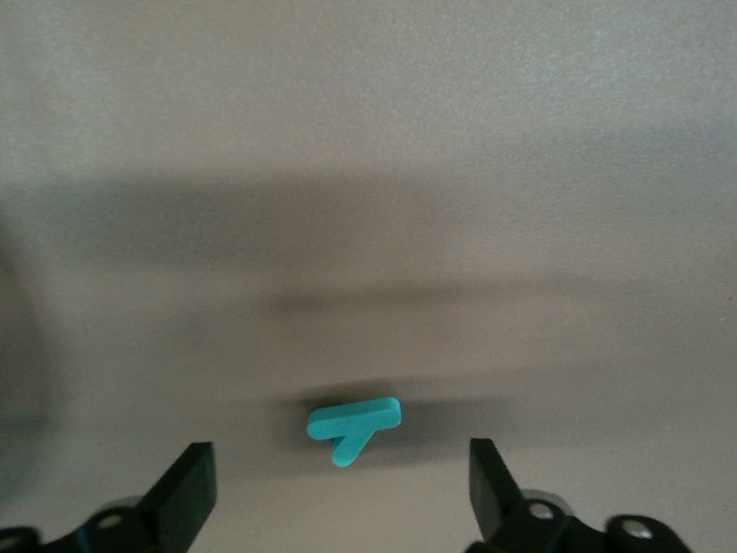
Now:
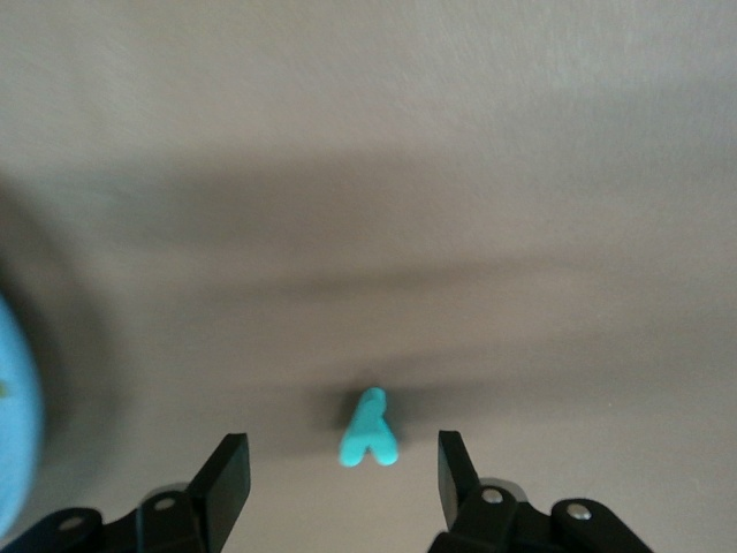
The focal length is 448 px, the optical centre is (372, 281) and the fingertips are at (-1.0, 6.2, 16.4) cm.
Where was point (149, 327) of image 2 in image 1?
[102, 340]
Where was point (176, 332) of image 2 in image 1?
[133, 345]
